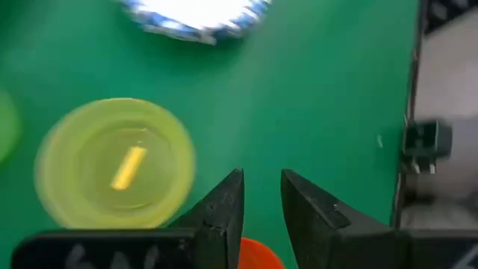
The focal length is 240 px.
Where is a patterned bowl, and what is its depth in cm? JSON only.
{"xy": [196, 17], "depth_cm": 24.7}
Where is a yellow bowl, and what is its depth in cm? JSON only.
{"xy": [116, 164], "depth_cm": 24.5}
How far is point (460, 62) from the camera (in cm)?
39.7
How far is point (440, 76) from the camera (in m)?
0.383
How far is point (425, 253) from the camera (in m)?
0.036
